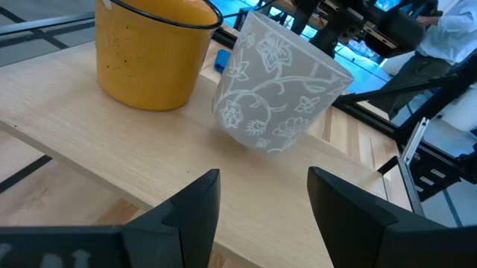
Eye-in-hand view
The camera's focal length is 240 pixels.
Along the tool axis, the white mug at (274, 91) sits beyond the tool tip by 3.2 in.
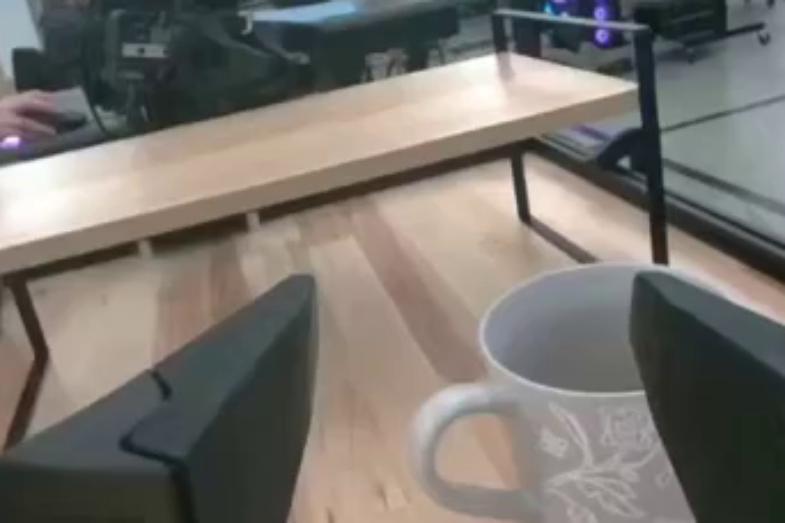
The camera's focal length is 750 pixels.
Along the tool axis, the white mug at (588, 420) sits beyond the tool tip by 4.4 in.
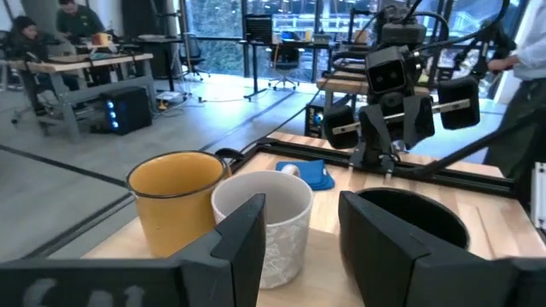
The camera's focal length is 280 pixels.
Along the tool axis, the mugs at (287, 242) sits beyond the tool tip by 4.8 in.
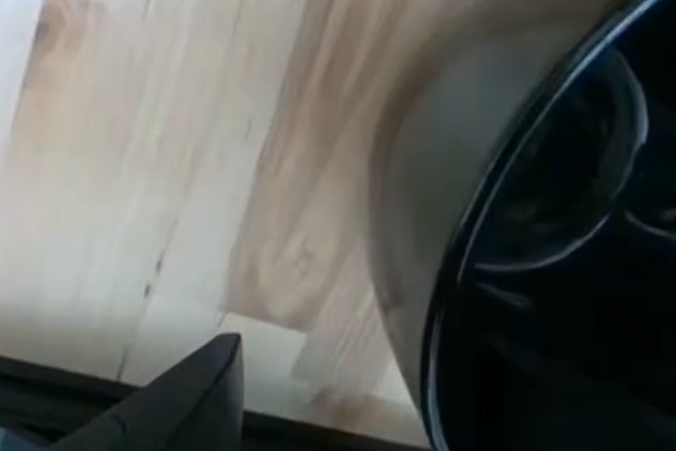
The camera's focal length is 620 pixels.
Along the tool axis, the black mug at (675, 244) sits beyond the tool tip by 2.4 in.
